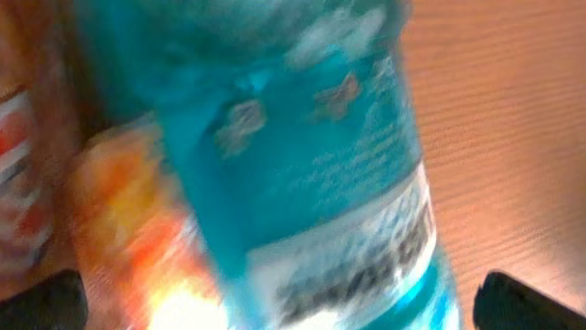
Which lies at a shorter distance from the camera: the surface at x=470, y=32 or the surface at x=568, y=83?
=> surface at x=470, y=32
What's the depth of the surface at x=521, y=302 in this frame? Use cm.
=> 8.1
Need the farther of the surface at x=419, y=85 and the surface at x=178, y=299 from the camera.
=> surface at x=419, y=85
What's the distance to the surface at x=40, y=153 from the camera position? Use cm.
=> 10.4
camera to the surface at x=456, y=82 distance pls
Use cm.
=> 17.6
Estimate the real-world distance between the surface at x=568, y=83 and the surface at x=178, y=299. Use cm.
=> 22.3
